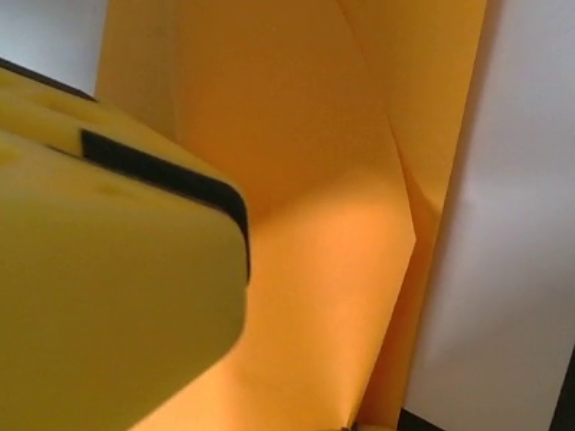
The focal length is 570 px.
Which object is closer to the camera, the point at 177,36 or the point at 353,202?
the point at 353,202

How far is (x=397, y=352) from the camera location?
0.285 feet

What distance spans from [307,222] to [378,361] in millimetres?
26

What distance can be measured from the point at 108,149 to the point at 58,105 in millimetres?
19

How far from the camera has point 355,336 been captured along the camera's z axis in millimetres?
90

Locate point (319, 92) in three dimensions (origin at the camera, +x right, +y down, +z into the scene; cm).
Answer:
(0.5, -2.0, 9.5)

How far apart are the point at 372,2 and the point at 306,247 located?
0.04m

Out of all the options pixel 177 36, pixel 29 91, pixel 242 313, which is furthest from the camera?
pixel 177 36

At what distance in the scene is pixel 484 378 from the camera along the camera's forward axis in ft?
0.26

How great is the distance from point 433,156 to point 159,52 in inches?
2.79

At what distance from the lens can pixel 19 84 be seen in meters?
0.09

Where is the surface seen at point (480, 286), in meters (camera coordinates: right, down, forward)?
(0.028, 0.010, 0.079)

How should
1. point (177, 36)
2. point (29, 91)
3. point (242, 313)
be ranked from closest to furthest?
point (242, 313), point (29, 91), point (177, 36)

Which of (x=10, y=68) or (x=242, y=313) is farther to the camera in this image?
(x=10, y=68)

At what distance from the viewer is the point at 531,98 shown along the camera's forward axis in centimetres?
7.4

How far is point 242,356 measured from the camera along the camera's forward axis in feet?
0.35

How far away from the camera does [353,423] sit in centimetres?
9.0

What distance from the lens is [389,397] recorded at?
87 millimetres

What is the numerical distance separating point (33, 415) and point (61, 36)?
0.447ft

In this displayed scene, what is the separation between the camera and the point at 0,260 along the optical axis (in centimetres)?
4.3

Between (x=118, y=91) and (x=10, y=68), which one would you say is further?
(x=118, y=91)

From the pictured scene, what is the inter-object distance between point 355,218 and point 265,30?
0.125 feet

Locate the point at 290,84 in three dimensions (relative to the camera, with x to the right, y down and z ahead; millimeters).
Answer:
(1, -22, 99)
